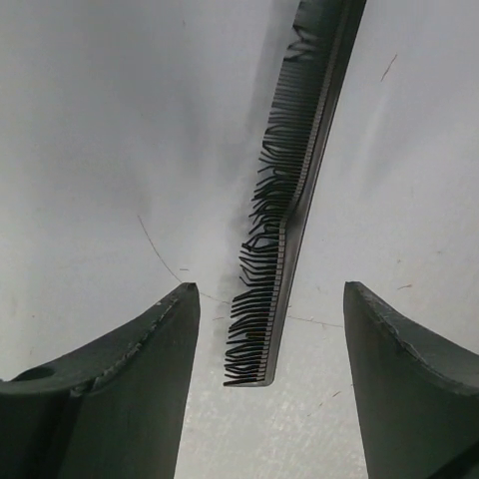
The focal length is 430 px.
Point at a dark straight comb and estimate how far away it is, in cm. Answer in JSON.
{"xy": [325, 25], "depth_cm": 14.1}
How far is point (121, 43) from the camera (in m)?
0.145
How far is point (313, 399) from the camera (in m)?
0.217
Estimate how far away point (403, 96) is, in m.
0.151
